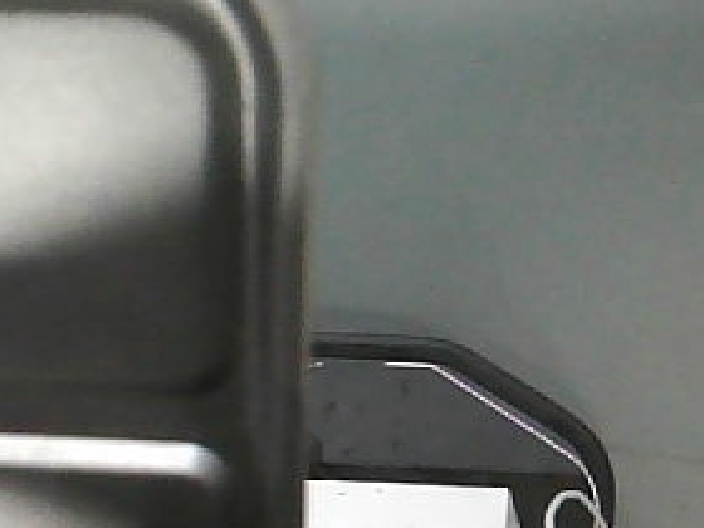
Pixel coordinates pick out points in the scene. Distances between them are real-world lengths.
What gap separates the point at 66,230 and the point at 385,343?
1089mm

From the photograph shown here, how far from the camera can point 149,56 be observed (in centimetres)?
12.5

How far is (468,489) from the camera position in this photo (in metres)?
1.11

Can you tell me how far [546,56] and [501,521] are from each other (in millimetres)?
397

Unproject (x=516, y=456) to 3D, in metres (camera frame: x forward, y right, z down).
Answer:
(1.141, 0.150, 0.177)

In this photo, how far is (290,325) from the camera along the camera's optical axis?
5.06 inches

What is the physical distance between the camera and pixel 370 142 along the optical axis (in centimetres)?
102.9

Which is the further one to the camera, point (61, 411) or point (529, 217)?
point (529, 217)

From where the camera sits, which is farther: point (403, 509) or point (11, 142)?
point (403, 509)

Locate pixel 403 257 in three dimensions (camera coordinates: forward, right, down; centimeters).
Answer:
(101.7, 4.2, -0.5)

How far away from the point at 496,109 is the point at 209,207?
0.86 metres

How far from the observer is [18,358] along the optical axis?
0.444ft

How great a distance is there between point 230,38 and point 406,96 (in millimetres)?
879

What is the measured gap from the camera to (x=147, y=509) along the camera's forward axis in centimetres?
13.7

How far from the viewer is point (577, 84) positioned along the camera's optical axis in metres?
0.96

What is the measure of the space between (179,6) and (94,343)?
0.04 meters

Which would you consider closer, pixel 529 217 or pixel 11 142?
pixel 11 142

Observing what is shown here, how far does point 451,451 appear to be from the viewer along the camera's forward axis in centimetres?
113.8

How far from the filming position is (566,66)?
960mm

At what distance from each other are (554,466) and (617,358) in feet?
0.63

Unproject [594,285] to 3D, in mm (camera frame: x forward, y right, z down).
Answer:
(980, 188, 17)
